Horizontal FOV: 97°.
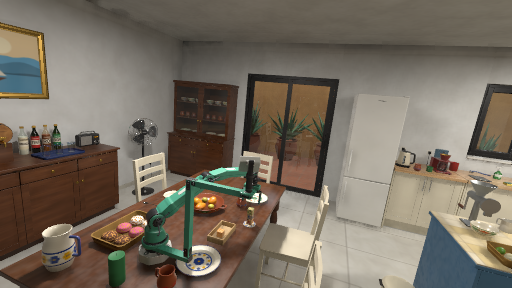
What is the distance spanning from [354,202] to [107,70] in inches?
155.70

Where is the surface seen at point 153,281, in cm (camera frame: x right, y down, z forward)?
(-49.2, 66.0, 109.1)

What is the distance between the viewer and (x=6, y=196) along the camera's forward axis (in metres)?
1.985

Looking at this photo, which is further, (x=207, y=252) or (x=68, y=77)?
(x=68, y=77)

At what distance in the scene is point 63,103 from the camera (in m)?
2.722

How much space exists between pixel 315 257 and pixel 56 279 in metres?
1.230

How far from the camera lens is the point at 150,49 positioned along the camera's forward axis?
3.809 metres

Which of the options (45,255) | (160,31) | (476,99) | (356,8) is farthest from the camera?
(160,31)

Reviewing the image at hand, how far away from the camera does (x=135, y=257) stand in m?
1.232

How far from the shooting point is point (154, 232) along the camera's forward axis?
119.3cm

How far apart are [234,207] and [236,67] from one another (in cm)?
306.2

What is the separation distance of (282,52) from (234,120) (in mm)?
1487

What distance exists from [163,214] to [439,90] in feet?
12.897

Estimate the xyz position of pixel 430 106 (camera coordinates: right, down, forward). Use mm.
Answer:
(2567, -552, 3346)

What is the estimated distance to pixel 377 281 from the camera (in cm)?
225.7

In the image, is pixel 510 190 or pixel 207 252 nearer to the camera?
pixel 207 252

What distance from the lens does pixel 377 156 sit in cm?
307.8

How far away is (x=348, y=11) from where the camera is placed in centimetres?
234.6

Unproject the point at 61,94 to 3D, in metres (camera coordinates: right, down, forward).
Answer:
(-2.298, -0.585, 2.688)

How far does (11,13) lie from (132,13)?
4.101ft

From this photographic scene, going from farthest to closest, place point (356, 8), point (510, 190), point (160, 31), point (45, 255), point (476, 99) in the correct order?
point (160, 31) → point (476, 99) → point (510, 190) → point (356, 8) → point (45, 255)

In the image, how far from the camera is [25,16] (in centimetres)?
228.5

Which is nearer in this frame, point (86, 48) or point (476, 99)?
point (86, 48)
